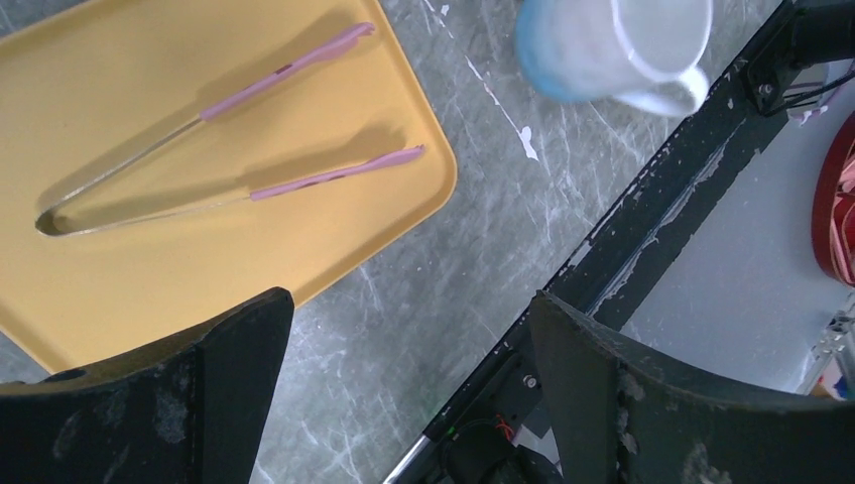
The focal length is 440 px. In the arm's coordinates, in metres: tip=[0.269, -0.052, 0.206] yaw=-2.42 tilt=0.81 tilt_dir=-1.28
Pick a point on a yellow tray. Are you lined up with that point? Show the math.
Yellow tray: at (117, 70)
Spot straight below the gripper: (313, 226)
Offset right in the picture: about -0.116 m
Offset up in the picture: about 0.100 m
Picture right, in the arm's axes = (cos(yaw), sin(yaw)) = (cos(-2.42), sin(-2.42)) = (-0.751, -0.661)
Picture up, in the arm's axes = (-sin(yaw), cos(yaw)) = (0.661, -0.751)
Move = offset right * picture right + offset up * picture up = -0.116 * (-0.751, -0.661) + 0.100 * (0.661, -0.751) = (0.153, 0.002) m
New position = tip + move = (0.269, -0.052) + (0.153, 0.002) = (0.422, -0.050) m
Distance to move = sqrt(0.153^2 + 0.002^2) = 0.153 m
Lined up (within 0.02 m)? 0.153 >= 0.02, so no
